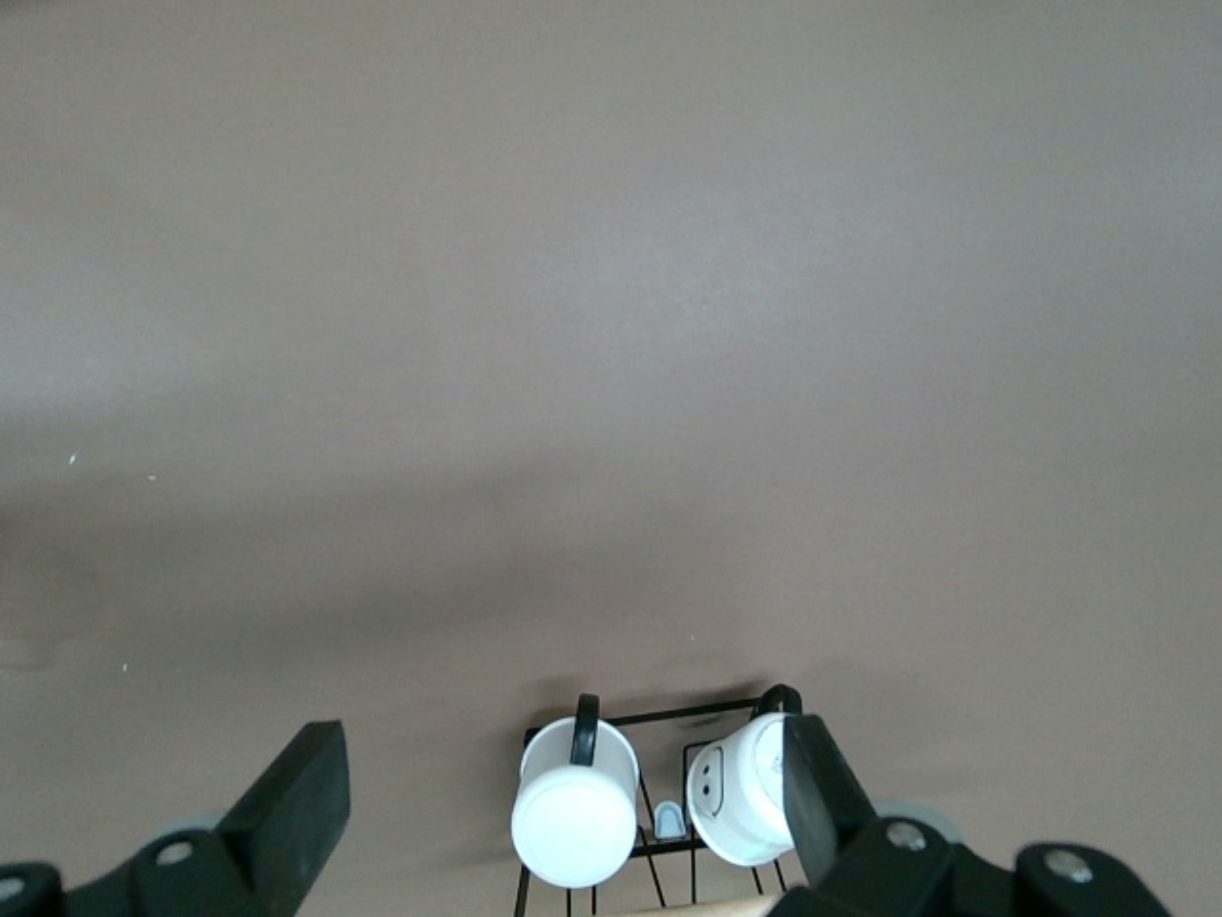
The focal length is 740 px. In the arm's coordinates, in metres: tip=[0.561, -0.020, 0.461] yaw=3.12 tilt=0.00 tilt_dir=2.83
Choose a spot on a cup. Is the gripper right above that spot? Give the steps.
Cup: pixel (575, 810)
Going straight down, the gripper lands at: (597, 469)
Offset right in the image ≈ -0.014 m
Offset up in the image ≈ -0.217 m
Image right, in the arm's axes = (cos(yaw), sin(yaw)) = (cos(3.12), sin(3.12)) = (-1.000, 0.022)
Image up, in the arm's axes = (-sin(yaw), cos(yaw)) = (-0.022, -1.000)
Move = offset right · image right + offset up · image up = -0.014 · (-1.000, 0.022) + (-0.217) · (-0.022, -1.000) = (0.019, 0.217) m
Goal = tip + move = (0.561, -0.020) + (0.019, 0.217) = (0.580, 0.197) m
Distance to move = √(0.019² + 0.217²) = 0.218 m
Lined up (within 0.02 m)? 0.218 ≥ 0.02, so no
